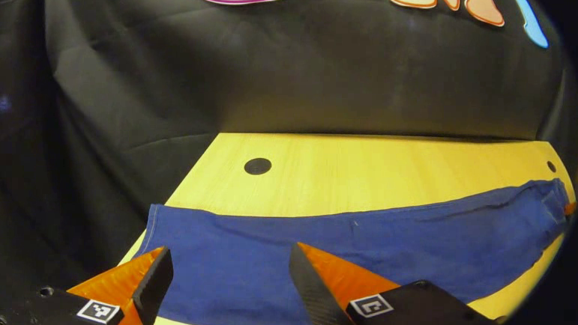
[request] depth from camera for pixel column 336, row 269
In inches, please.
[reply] 4.3
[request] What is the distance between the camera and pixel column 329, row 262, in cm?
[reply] 11.7
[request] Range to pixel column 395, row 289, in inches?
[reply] 3.1
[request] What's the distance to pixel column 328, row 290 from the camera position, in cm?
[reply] 9.0
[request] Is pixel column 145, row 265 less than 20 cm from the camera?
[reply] Yes
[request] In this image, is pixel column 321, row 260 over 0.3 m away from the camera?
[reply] No
